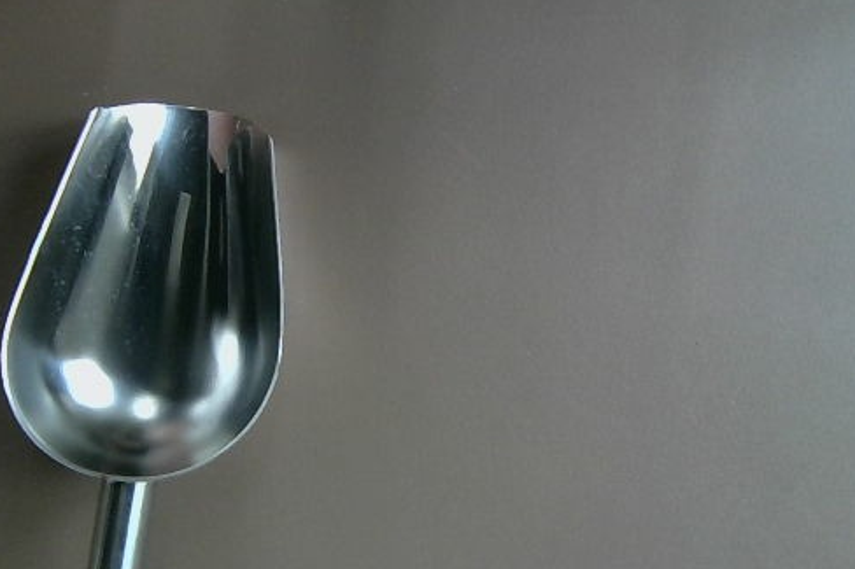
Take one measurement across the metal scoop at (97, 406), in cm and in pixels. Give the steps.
Physical span ≈ 8.0 cm
Edges: (1, 371), (220, 452)
Apparent span = sqrt((220 - 1)^2 + (452 - 371)^2) = 233 px
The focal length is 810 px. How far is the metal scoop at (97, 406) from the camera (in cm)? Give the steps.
Depth = focal length * physical span / apparent span = 810 * 8.0 / 233 = 27.8 cm
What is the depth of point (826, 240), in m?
0.35
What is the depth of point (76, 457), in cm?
28.1
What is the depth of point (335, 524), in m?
0.34
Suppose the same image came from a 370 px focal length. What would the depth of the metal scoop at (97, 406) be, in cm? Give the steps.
Depth = focal length * physical span / apparent span = 370 * 8.0 / 233 = 12.7 cm
